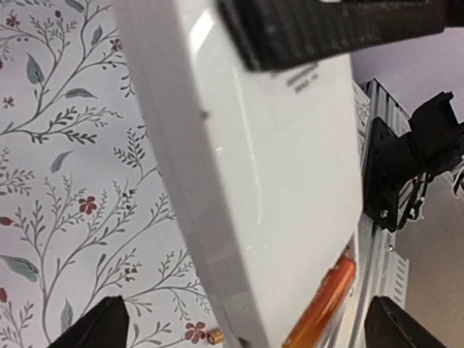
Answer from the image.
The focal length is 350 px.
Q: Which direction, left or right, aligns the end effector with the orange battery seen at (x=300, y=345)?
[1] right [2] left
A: [1] right
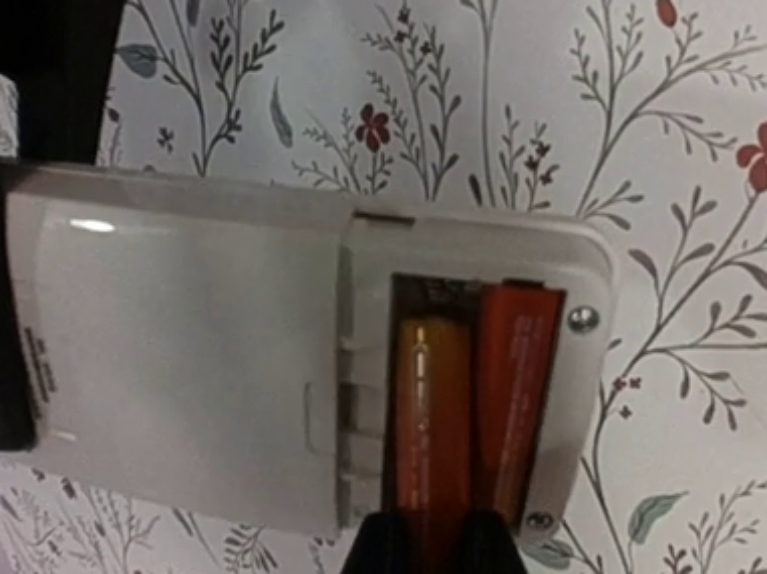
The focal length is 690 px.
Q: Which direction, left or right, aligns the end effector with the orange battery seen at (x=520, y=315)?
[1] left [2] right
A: [2] right
